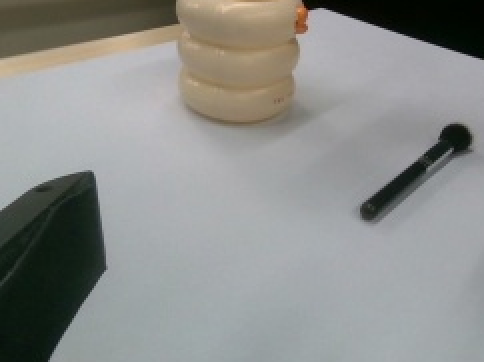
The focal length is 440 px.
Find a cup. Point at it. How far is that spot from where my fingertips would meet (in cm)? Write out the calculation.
Where the fingertips would meet: pixel (301, 187), depth ≈ 11.4 cm
Cup: pixel (241, 15), depth ≈ 31.1 cm
Ahead = object depth − fingertip depth = 31.1 − 11.4 = 19.7 cm
Right of the fingertips ≈ -2.6 cm
Down from the fingertips ≈ -11.0 cm
Total distance = √(ahead² + right² + down²) = √(19.7² + (-2.6)² + (-11.0)²) = 22.7 cm
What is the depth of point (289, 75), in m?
0.369
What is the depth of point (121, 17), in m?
1.653
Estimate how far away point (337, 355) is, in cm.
19.7
